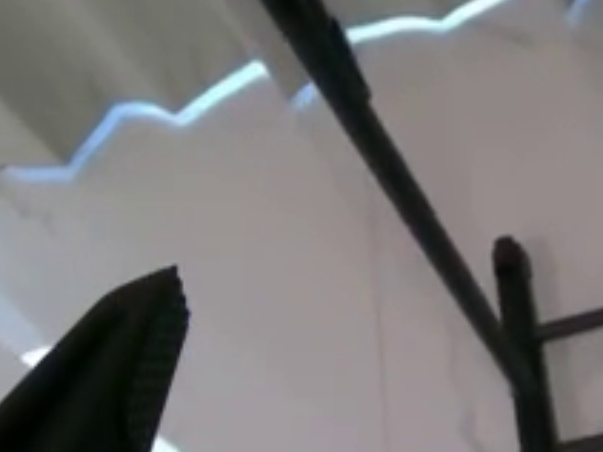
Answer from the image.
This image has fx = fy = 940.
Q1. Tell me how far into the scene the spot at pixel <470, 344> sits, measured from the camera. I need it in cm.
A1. 102.8 cm

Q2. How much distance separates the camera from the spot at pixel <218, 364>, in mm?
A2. 1170 mm

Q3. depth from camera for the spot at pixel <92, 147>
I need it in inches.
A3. 60.7 in

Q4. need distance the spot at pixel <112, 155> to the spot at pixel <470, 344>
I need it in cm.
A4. 71.9 cm

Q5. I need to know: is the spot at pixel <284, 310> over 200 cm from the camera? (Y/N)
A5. N

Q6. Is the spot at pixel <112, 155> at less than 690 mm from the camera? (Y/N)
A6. N

